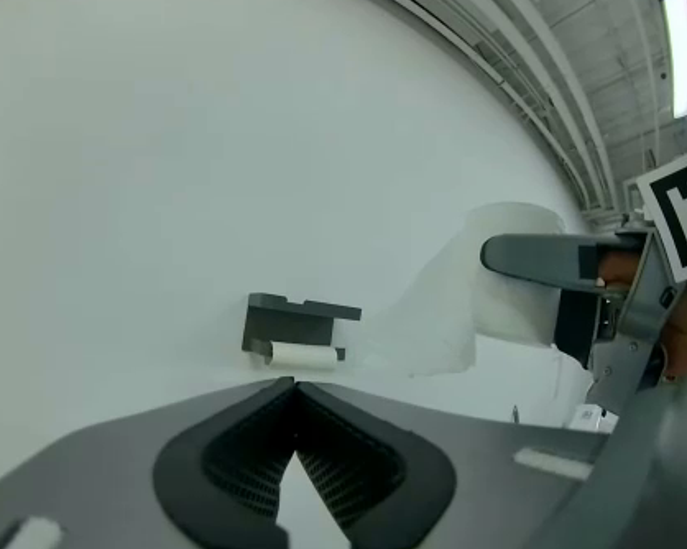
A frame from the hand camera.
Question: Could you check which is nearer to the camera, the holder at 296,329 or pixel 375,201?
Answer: holder at 296,329

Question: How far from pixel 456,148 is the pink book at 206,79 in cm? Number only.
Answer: Pink book not visible

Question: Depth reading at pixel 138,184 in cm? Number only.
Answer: 30.5

